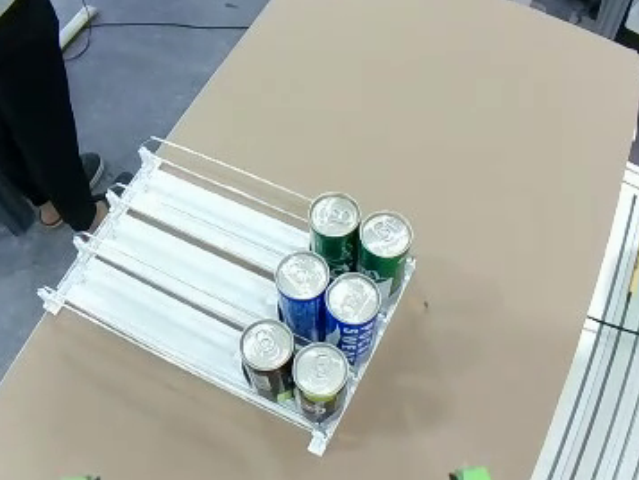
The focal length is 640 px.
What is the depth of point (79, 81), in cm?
213.1
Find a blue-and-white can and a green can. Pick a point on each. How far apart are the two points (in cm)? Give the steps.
Blue-and-white can: at (353, 296), depth ≈ 59.3 cm
Green can: at (333, 215), depth ≈ 63.0 cm
Gap in the image plane ≈ 8.0 cm
Depth gap = 63.0 − 59.3 = 3.7 cm
Straight-line distance = √(gap in the image plane² + depth gap²) = √(8.0² + 3.7²) = 8.8 cm
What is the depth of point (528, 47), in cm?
89.9
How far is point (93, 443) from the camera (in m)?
0.690
